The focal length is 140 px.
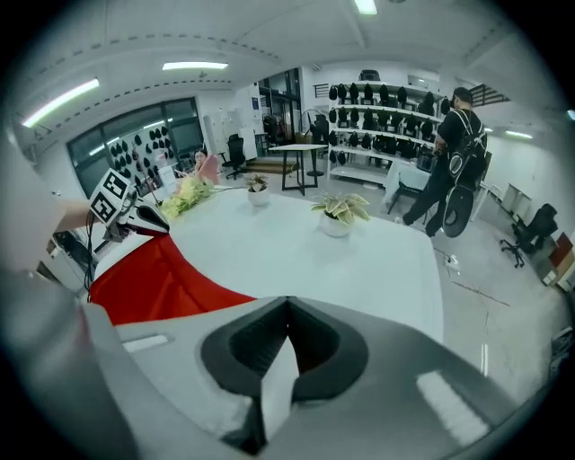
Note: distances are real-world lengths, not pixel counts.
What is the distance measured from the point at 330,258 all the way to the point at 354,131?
2.667 metres

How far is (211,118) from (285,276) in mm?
4340

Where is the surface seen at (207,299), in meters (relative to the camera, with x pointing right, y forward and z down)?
(-0.113, 0.165, 0.098)

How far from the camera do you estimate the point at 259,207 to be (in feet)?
1.184

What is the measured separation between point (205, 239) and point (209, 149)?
4.378 metres

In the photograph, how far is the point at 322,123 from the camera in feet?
8.233

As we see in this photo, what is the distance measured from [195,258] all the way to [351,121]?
2875 millimetres

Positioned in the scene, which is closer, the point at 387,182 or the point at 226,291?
the point at 226,291

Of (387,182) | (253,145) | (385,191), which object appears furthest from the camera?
(253,145)

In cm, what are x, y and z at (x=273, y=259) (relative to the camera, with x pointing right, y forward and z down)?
(-2.3, 22.4, 4.8)

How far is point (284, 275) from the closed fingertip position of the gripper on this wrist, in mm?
93

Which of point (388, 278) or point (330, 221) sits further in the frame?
point (330, 221)

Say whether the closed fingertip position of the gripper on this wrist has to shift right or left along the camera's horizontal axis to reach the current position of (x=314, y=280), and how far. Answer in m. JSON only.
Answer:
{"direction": "right", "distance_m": 0.047}

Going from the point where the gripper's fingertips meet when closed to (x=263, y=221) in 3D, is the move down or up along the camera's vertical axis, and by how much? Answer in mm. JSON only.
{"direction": "up", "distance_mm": 74}

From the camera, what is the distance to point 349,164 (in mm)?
2919

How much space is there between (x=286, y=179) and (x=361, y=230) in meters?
2.869

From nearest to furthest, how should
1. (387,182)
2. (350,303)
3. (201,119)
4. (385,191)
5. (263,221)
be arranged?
1. (350,303)
2. (263,221)
3. (387,182)
4. (385,191)
5. (201,119)

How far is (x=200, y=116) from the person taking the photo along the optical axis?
108.15 inches

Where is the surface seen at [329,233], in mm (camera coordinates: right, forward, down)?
(78, 247, 5)

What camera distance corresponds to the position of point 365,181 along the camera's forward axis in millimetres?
2533

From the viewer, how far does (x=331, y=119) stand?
1970 mm

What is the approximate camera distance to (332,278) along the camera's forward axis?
185 mm

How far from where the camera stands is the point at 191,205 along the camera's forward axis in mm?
402

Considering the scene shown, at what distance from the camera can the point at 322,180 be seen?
271.3cm

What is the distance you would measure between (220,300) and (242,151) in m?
3.934

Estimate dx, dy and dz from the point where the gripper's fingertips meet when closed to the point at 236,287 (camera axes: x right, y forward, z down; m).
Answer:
(-0.068, 0.081, 0.031)
